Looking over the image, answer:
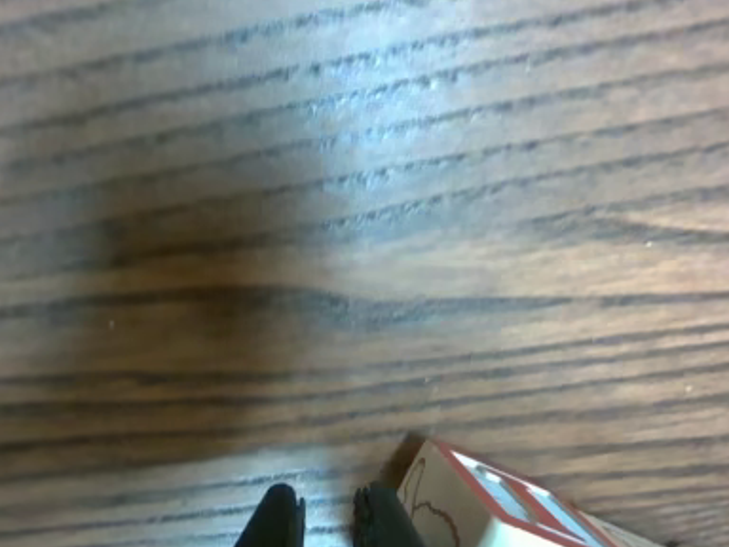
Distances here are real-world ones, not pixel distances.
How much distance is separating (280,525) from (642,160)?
91 mm

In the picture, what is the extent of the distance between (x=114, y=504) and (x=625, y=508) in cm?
10.0

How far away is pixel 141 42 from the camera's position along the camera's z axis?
3.87 inches

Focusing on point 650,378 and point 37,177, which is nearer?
point 37,177

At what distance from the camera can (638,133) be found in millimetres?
117

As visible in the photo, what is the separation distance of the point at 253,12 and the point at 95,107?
0.03 m

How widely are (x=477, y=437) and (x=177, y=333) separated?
0.06m

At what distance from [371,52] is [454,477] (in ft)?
0.23

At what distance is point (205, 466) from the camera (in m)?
0.11

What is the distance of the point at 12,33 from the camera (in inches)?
3.71

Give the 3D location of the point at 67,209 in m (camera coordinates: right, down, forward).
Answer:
(-0.049, -0.011, 0.099)

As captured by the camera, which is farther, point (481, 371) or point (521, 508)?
point (481, 371)

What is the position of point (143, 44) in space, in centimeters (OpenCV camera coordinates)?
(-3.6, -3.7, 9.8)

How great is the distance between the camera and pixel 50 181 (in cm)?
9.8

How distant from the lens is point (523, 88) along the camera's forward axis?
11.1cm

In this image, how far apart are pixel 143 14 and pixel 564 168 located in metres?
0.08

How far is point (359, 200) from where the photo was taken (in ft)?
0.35

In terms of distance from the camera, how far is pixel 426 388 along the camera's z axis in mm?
115

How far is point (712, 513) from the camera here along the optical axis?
13.1 centimetres

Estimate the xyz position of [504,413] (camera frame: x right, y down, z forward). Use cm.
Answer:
(2.6, 2.7, 11.9)
